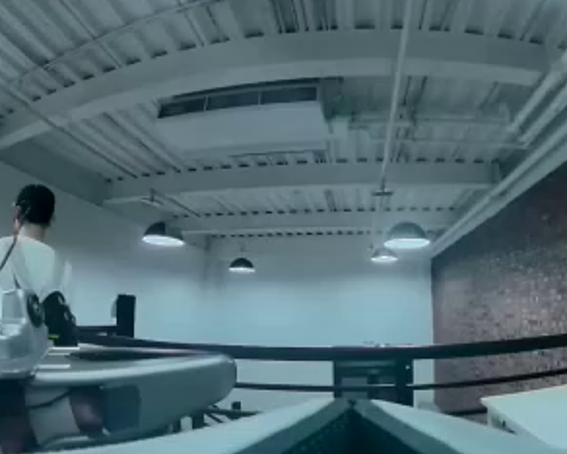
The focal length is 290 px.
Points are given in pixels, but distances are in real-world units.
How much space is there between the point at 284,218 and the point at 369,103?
304.4cm

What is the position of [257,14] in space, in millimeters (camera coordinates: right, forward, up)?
(-224, 1731, 1367)

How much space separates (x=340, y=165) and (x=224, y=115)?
1.67 meters

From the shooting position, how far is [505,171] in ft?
9.28

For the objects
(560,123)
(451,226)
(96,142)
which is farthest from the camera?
(451,226)

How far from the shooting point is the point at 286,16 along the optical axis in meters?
1.74

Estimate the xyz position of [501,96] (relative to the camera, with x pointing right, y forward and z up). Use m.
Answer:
(1.794, 1.964, 1.187)

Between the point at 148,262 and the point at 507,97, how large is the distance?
558.3 cm

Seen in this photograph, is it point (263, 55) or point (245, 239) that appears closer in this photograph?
point (263, 55)

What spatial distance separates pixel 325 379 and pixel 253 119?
559.1 centimetres

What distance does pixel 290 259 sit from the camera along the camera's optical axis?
230.13 inches

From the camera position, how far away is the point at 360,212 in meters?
4.99

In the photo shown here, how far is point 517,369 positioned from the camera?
2.30m

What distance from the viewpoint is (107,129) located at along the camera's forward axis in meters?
3.00

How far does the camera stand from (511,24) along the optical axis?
1.35 m

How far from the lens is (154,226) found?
11.198 ft

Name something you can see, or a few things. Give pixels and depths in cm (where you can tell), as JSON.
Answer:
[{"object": "person", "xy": [24, 249]}, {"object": "table", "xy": [566, 425], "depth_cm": 54.8}]

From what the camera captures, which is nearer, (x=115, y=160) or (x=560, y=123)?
(x=560, y=123)
